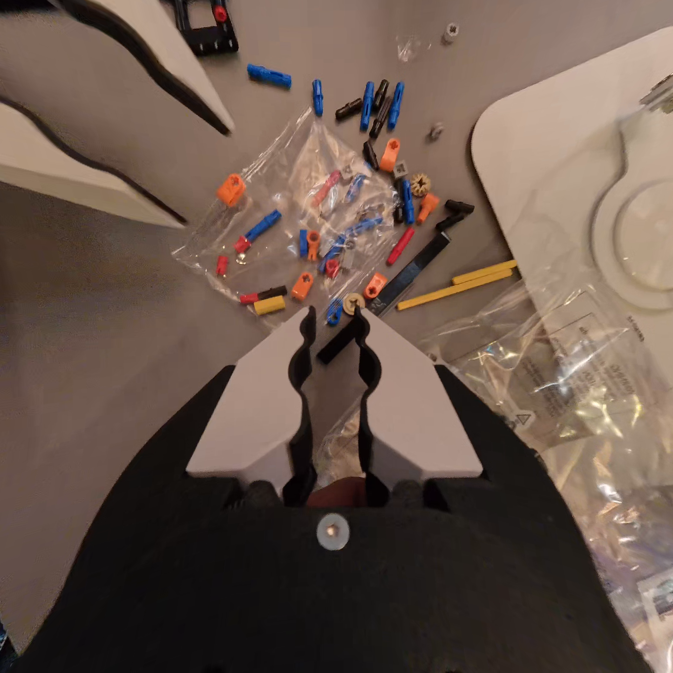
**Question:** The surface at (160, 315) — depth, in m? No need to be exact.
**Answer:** About 0.16 metres from the camera.

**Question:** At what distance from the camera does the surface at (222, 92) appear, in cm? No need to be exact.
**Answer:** Roughly 16 centimetres.

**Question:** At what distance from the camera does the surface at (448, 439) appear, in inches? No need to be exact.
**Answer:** I'd say 3 inches.

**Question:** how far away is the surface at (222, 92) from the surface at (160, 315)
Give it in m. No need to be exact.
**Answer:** The distance is about 0.13 metres.

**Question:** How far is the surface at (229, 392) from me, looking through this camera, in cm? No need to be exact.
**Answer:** Approximately 8 centimetres.

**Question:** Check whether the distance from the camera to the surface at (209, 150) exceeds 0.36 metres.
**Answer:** no

